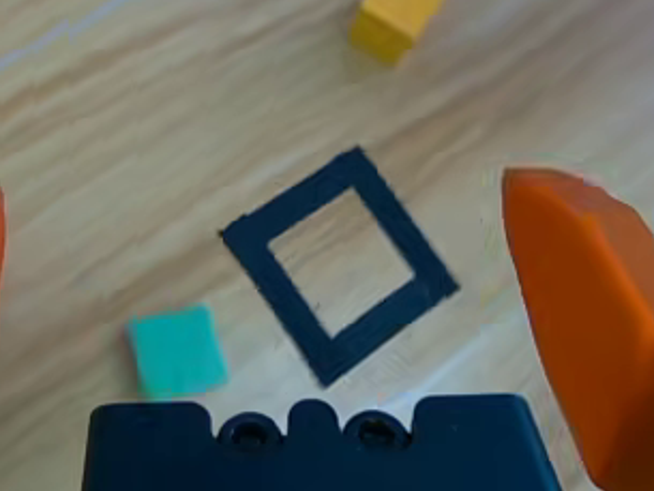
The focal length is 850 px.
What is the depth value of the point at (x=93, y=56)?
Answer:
Somewhere near 48.1 cm.
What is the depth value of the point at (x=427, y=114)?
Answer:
Somewhere near 52.4 cm.
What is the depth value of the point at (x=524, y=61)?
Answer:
Somewhere near 54.9 cm.
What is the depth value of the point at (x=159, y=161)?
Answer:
Somewhere near 47.7 cm.
